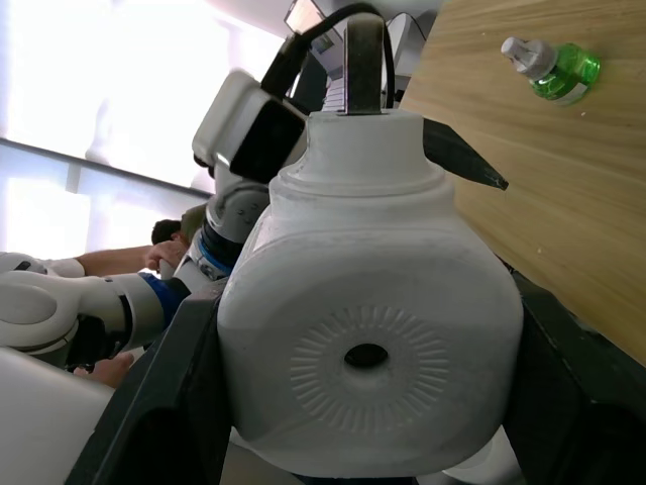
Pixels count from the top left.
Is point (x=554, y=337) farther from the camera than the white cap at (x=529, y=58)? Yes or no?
no
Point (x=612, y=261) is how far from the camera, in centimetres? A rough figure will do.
around 26 centimetres
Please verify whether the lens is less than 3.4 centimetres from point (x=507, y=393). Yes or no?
no
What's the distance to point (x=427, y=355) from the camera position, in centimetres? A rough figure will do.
around 7 centimetres
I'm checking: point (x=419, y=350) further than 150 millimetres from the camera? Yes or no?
no
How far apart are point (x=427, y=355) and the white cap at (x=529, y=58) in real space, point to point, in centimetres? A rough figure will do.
around 32 centimetres
